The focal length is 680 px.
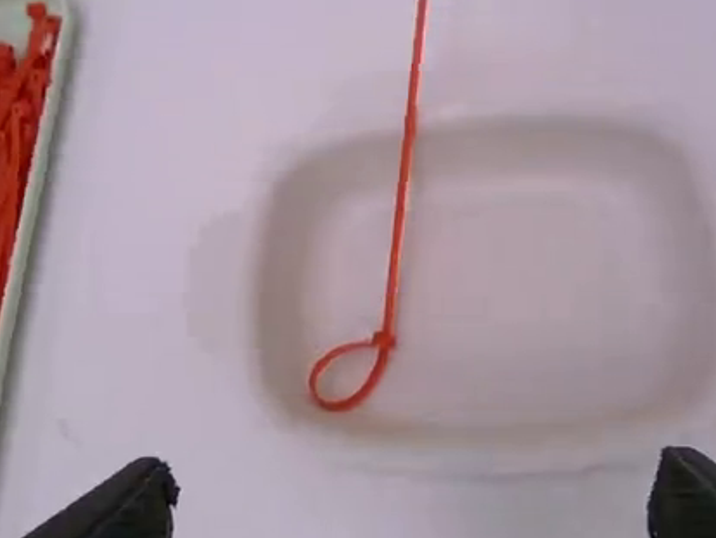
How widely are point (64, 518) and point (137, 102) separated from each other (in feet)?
1.088

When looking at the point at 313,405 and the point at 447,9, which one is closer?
the point at 313,405

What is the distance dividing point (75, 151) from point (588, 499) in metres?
0.308

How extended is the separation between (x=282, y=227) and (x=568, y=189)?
0.128m

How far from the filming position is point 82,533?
7.4 cm

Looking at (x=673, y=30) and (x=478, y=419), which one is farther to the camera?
(x=673, y=30)

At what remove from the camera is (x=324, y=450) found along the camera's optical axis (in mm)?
258

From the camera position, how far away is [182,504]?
0.304 meters

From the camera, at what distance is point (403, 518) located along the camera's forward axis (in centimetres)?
27.9

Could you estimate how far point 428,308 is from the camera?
0.985ft

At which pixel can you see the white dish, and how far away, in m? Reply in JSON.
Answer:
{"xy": [703, 256], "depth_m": 0.255}

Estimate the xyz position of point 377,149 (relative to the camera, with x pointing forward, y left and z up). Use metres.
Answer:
(0.300, -0.009, 0.053)

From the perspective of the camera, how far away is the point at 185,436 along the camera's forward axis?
0.312 m

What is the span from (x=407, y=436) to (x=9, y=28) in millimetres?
333

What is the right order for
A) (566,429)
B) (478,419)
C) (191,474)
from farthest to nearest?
(191,474)
(478,419)
(566,429)

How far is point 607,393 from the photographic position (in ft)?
0.880

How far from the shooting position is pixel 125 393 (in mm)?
326

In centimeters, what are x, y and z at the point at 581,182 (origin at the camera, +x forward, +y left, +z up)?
(29.7, -10.1, 3.9)
